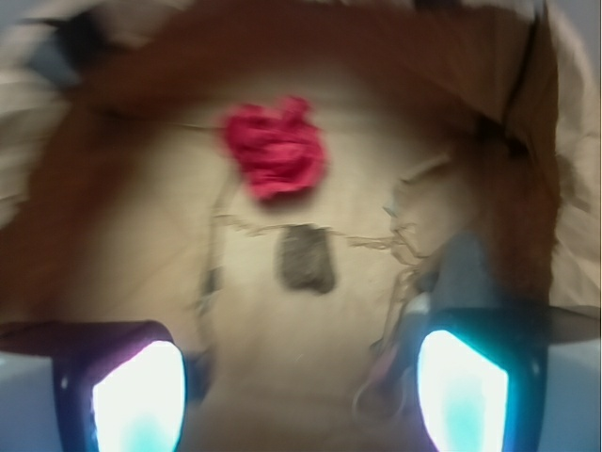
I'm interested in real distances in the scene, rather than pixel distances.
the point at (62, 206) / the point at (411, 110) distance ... 0.229 metres.
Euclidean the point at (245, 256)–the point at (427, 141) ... 0.134 metres.
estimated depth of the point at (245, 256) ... 0.187 metres.
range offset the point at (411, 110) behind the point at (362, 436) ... 0.030 metres.
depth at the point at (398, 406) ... 0.167 metres.
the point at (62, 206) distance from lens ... 0.188 metres.
